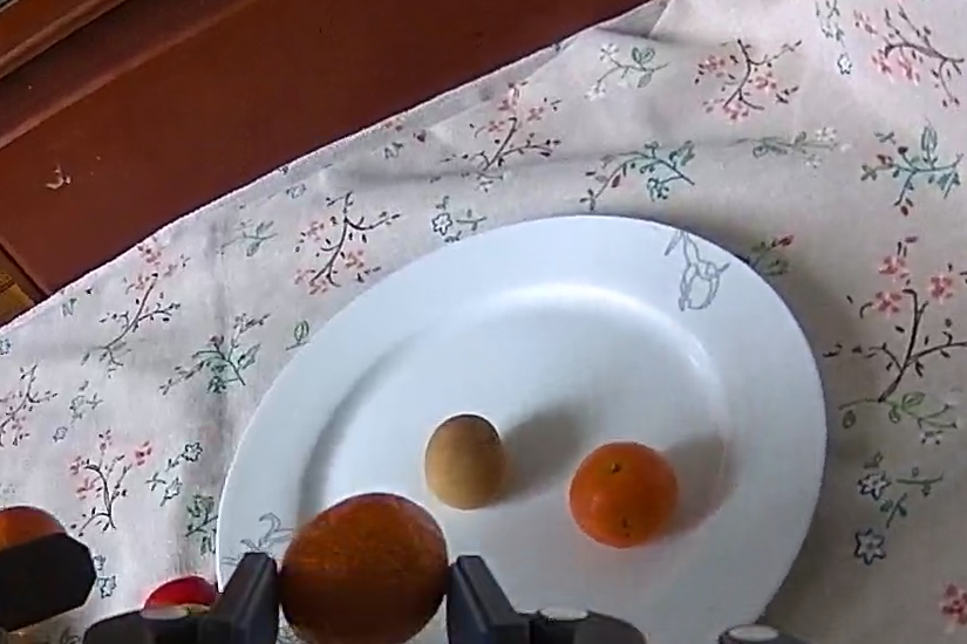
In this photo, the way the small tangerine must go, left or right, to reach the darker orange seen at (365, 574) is left.
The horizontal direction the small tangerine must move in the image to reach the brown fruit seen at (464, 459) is left.
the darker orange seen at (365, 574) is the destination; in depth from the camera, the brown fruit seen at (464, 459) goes closer
